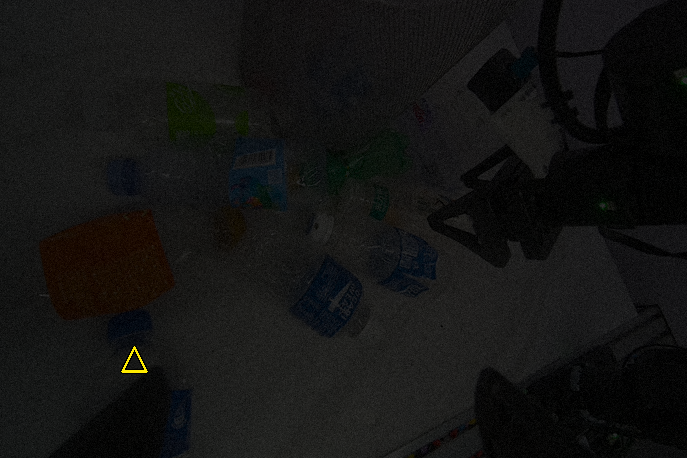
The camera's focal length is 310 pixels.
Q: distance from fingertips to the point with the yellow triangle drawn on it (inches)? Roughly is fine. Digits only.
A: 9
